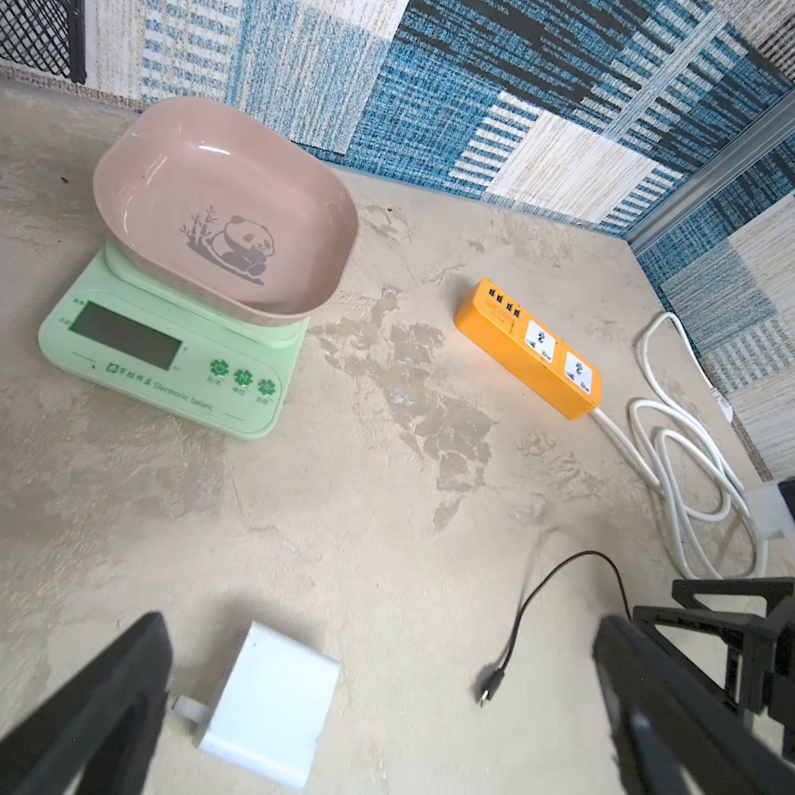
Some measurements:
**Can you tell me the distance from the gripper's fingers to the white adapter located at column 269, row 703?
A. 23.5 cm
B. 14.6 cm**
B.

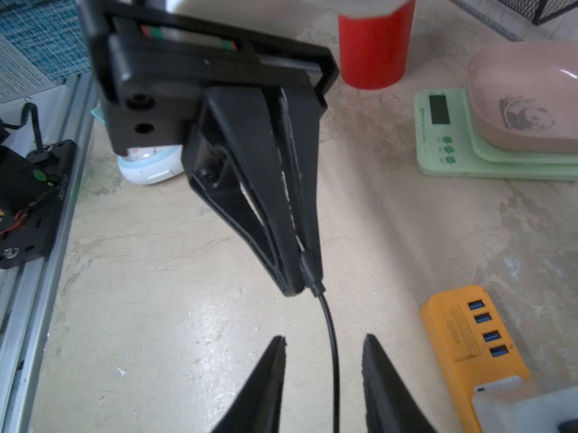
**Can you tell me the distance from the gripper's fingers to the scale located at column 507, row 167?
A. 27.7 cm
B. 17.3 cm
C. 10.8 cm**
A.

